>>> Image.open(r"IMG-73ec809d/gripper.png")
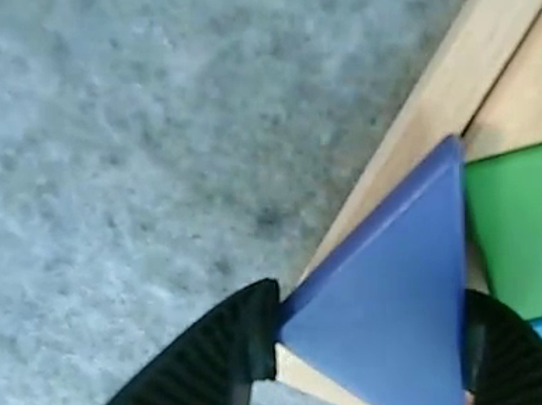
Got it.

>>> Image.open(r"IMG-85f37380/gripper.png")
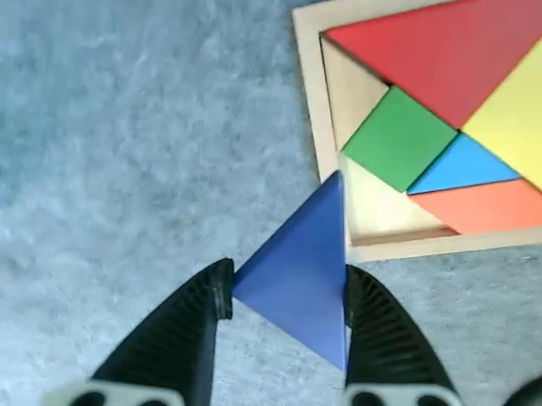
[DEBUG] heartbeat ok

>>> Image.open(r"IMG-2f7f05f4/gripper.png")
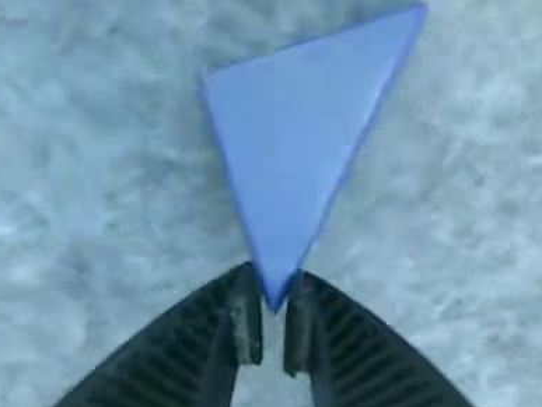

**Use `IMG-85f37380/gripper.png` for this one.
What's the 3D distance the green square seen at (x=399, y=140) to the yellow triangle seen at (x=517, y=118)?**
0.047m

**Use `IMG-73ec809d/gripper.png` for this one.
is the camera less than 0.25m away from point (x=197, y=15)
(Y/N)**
Y

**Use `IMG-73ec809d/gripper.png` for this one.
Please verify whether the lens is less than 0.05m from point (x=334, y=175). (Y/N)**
N

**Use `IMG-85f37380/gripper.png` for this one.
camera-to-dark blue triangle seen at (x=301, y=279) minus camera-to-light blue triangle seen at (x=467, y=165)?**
-0.054m

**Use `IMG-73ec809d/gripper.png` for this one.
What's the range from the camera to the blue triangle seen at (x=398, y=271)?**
0.106m

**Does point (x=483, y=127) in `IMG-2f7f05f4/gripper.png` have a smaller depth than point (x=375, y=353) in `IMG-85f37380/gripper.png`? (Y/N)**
N

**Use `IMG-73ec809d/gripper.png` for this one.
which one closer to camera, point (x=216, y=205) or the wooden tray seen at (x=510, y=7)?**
the wooden tray seen at (x=510, y=7)

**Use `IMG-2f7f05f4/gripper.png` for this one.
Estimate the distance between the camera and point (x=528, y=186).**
0.132m

